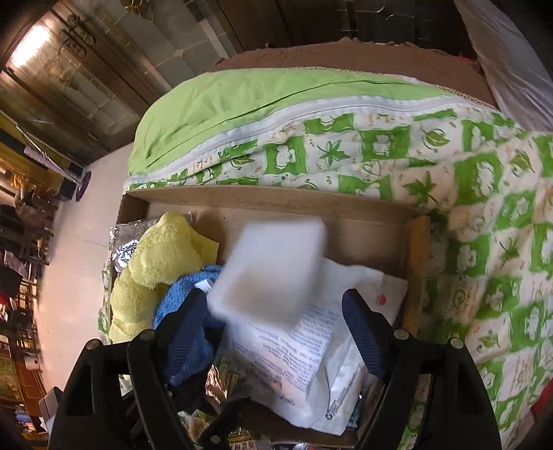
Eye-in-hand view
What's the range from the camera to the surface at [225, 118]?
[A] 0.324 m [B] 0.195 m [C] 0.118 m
B
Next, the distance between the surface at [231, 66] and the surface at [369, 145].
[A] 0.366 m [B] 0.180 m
A
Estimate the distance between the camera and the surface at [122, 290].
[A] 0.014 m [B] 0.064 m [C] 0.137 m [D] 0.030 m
C
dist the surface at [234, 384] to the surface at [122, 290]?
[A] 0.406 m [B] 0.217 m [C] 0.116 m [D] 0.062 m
C
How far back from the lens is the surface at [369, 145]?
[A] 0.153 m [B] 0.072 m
A
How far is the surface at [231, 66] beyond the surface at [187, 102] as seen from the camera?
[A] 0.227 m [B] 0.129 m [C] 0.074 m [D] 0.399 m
B
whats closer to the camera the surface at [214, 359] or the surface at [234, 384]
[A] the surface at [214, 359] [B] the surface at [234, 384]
B
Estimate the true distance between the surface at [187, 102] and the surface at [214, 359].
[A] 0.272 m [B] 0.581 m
A
